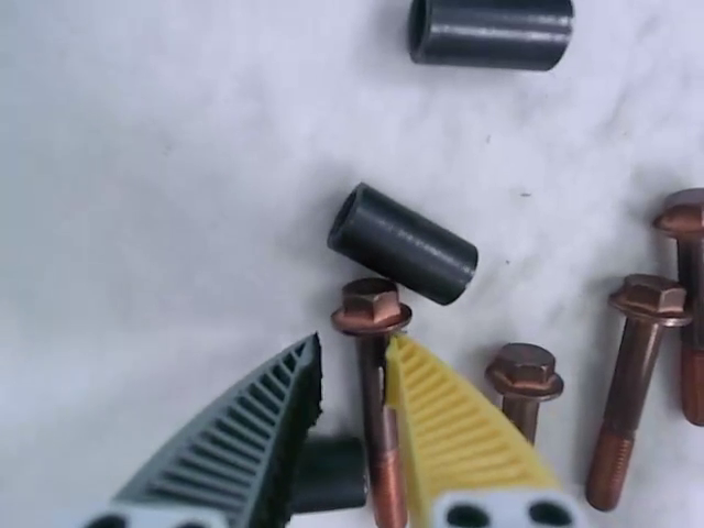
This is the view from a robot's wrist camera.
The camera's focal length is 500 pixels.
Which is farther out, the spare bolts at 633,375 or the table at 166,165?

spare bolts

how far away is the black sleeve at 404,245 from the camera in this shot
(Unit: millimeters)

130

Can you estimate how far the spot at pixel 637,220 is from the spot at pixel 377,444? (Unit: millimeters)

104

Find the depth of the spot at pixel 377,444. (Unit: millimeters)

147

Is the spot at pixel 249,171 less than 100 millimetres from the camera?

no

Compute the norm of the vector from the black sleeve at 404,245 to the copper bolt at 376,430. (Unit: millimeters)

56

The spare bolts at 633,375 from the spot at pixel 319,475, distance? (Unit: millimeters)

98

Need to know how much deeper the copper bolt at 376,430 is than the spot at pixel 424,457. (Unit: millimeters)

53

